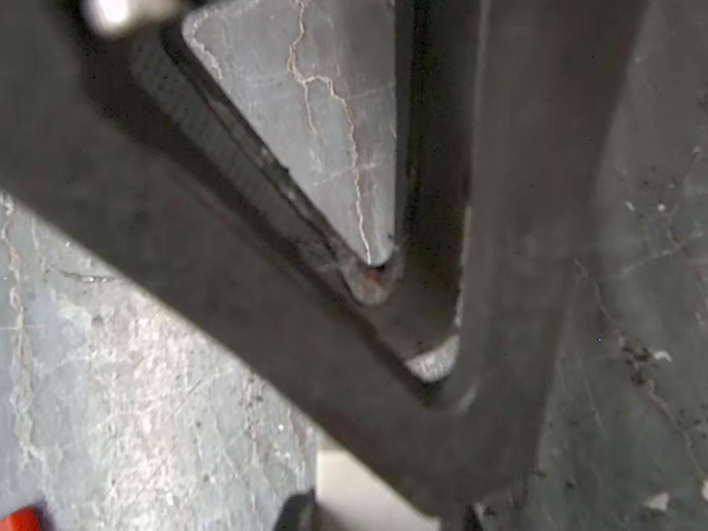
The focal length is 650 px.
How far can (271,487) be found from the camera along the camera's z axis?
16.6 cm

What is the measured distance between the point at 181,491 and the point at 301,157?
81 millimetres

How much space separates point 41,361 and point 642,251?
0.504ft

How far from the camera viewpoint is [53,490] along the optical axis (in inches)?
6.81

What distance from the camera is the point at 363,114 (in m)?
0.168

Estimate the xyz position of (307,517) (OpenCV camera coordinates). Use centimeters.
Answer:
(-0.6, 3.1, 9.6)

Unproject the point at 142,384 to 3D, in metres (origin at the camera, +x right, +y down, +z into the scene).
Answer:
(-0.052, 0.026, 0.172)

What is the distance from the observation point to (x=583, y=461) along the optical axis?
0.158m

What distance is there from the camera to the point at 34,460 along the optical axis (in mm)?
174

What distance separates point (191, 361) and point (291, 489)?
3.8 centimetres

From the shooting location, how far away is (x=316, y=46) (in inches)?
6.72

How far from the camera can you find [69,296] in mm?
176

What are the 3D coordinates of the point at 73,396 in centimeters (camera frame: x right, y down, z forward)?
(-7.0, 2.9, 17.4)

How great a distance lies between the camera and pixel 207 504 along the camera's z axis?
0.551ft

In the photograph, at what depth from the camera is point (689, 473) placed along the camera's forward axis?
15.5cm
